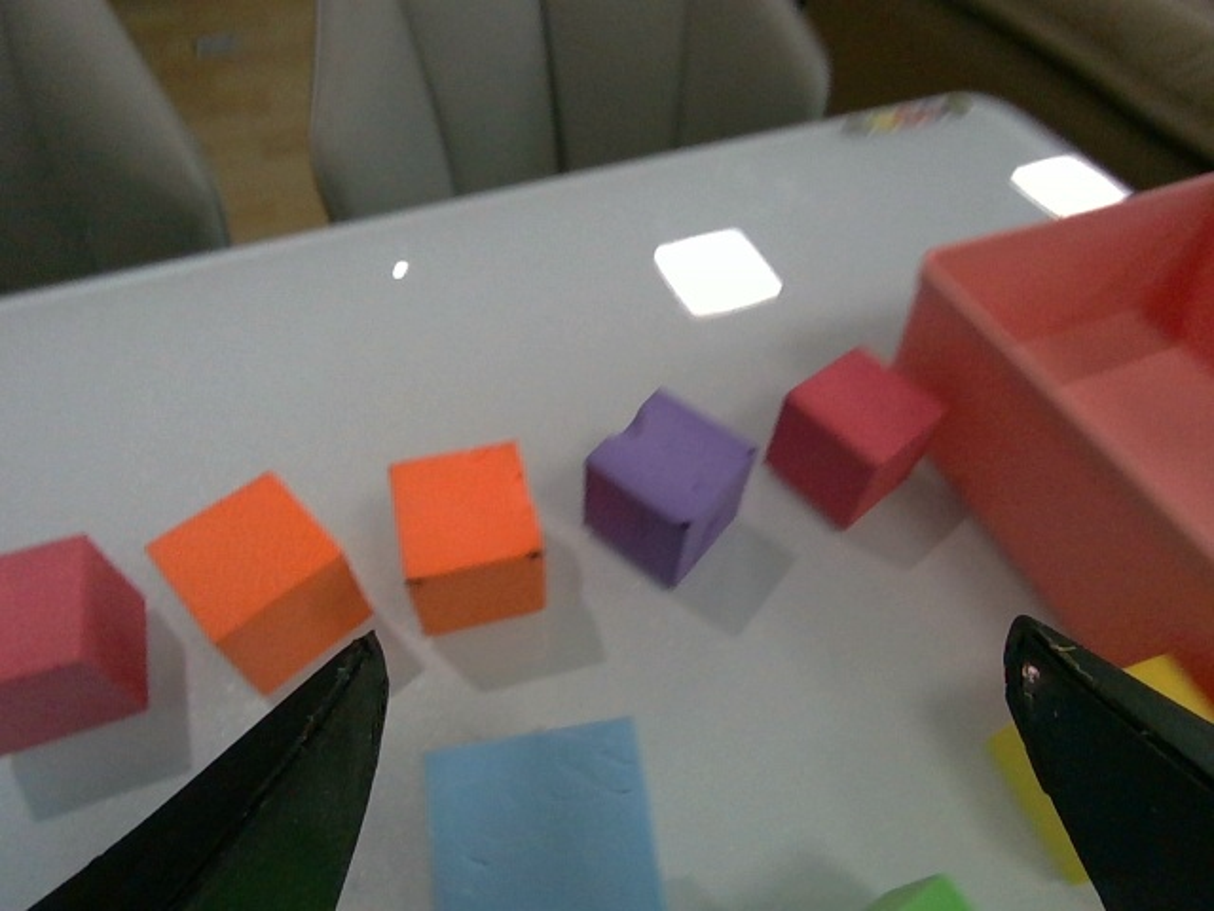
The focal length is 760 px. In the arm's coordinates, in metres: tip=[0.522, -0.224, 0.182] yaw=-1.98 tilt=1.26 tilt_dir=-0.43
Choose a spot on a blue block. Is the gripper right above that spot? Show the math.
Blue block: pixel (537, 815)
Going straight down, the gripper lands at: (598, 877)
Offset right in the picture ≈ -0.016 m
Offset up in the picture ≈ 0.015 m
Picture right, in the arm's axes = (cos(yaw), sin(yaw)) = (cos(-1.98), sin(-1.98)) = (-0.398, -0.917)
Picture up, in the arm's axes = (-sin(yaw), cos(yaw)) = (0.917, -0.398)
Move = offset right × picture right + offset up × picture up = -0.016 × (-0.398, -0.917) + 0.015 × (0.917, -0.398) = (0.020, 0.009) m
Goal = tip + move = (0.522, -0.224) + (0.020, 0.009) = (0.542, -0.215) m
Distance to move = √(0.020² + 0.009²) = 0.022 m
Lined up (within 0.02 m)? 0.022 ≥ 0.02, so no
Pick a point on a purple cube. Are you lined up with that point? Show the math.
Purple cube: pixel (664, 479)
Going straight down, the gripper lands at: (598, 877)
Offset right in the picture ≈ 0.031 m
Offset up in the picture ≈ 0.173 m
Picture right, in the arm's axes = (cos(yaw), sin(yaw)) = (cos(-1.98), sin(-1.98)) = (-0.398, -0.917)
Picture up, in the arm's axes = (-sin(yaw), cos(yaw)) = (0.917, -0.398)
Move = offset right × picture right + offset up × picture up = 0.031 × (-0.398, -0.917) + 0.173 × (0.917, -0.398) = (0.146, -0.097) m
Goal = tip + move = (0.522, -0.224) + (0.146, -0.097) = (0.668, -0.321) m
Distance to move = √(0.146² + (-0.097)²) = 0.175 m
Lined up (within 0.02 m)? 0.175 ≥ 0.02, so no
